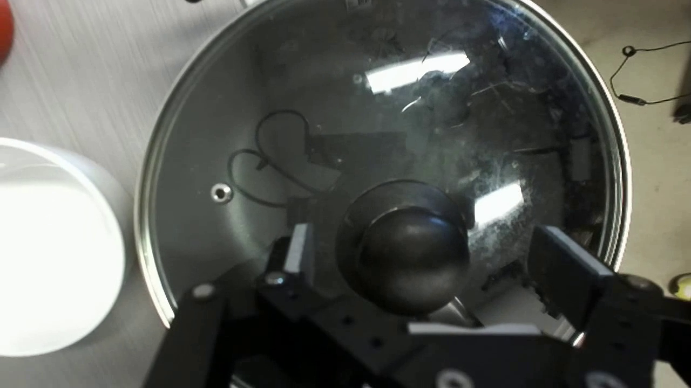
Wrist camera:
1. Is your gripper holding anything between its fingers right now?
No, I can't see anything clamped between my fingers, though they are open around the lid's black knob.
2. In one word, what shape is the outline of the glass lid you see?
Round
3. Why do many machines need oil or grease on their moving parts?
Oil or grease reduces friction, so the parts move smoothly and wear out more slowly.
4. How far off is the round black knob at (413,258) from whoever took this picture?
149 mm
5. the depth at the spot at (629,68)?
1109 mm
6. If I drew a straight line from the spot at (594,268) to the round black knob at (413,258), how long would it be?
58 mm
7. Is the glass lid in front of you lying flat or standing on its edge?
The glass lid is lying flat, with its knob facing up.
